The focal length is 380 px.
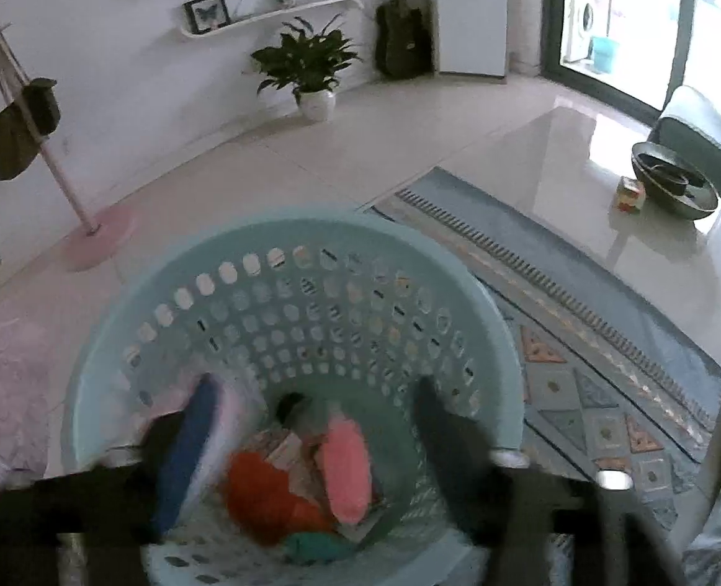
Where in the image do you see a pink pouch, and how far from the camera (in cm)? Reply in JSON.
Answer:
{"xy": [347, 471], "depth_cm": 23.3}

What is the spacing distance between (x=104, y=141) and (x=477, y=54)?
6.936 ft

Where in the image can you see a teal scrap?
(318, 547)

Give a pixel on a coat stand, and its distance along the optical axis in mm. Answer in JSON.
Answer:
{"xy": [61, 176], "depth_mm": 1076}

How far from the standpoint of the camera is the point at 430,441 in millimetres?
92

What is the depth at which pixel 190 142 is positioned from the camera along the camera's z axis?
1582mm

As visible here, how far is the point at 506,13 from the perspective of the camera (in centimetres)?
169.6

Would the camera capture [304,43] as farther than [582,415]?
Yes

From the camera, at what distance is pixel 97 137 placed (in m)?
1.25

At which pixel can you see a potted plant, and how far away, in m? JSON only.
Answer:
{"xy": [309, 61], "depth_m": 1.494}

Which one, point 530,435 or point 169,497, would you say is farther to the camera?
point 530,435

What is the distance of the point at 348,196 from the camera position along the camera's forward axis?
4.344 feet

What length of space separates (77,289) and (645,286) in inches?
65.39

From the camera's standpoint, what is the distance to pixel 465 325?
0.710ft

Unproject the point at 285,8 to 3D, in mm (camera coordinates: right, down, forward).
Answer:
(-317, -1361, 1426)

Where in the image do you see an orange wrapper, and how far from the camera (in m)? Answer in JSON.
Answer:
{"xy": [262, 493], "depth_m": 0.244}

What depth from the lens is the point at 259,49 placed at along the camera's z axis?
1.51 meters

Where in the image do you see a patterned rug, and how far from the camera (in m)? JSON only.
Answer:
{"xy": [585, 390], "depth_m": 0.428}

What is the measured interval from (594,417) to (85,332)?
1.33 m

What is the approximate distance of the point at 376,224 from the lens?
25.5 centimetres

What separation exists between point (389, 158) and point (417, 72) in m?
1.08

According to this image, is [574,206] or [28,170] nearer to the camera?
[574,206]

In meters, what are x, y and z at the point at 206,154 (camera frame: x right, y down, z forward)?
(-0.729, -0.674, 1.648)
